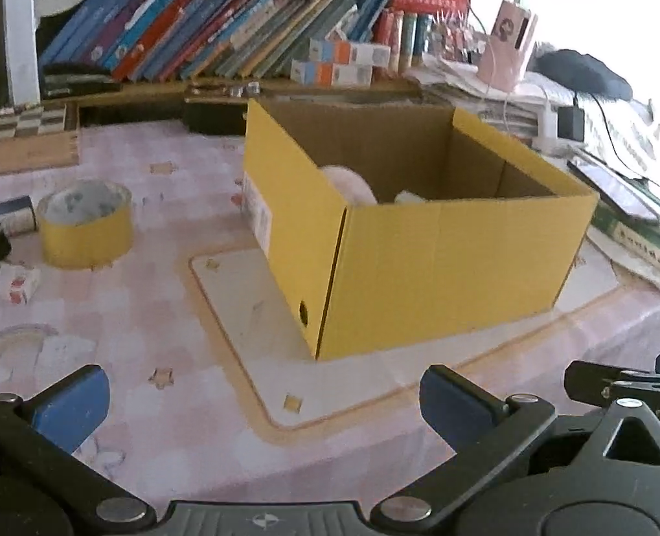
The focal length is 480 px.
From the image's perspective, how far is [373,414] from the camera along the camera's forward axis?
0.297m

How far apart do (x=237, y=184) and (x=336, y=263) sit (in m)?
0.288

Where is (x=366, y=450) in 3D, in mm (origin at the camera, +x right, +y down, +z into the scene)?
(24, 110, 279)

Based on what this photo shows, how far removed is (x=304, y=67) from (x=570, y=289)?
0.574 m

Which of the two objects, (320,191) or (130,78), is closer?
(320,191)

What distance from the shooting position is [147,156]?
1.863ft

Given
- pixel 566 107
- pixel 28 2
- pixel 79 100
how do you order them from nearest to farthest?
pixel 28 2 → pixel 79 100 → pixel 566 107

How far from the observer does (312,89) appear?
80.4 centimetres

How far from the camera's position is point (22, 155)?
1.577 feet

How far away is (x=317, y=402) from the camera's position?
0.976 feet

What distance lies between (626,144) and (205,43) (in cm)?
137.7

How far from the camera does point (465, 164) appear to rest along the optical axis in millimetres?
504

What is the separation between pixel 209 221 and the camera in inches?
18.03

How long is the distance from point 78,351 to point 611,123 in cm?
159.5

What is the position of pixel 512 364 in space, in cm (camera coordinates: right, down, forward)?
(14.3, 7.4, 35.4)

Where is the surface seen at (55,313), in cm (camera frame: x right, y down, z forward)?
(-20.1, 3.5, 31.7)

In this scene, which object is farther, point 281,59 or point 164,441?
point 281,59

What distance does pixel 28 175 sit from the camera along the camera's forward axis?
488 millimetres

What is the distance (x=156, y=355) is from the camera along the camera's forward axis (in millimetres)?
305

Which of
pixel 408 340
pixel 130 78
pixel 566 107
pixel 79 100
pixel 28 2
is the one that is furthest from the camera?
pixel 566 107

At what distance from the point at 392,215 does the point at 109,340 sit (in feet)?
0.675

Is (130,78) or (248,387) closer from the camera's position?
(248,387)
